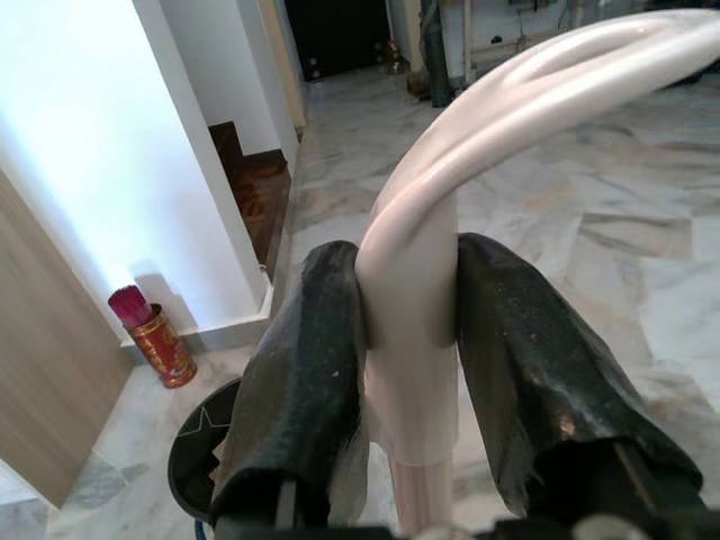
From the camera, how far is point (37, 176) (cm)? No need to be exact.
104 cm

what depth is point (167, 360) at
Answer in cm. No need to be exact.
120 cm

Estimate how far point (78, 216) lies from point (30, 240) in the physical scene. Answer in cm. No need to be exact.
11 cm

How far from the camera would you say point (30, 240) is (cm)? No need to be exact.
107 cm

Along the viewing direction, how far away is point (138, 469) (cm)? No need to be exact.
105 cm

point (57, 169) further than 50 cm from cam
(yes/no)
yes

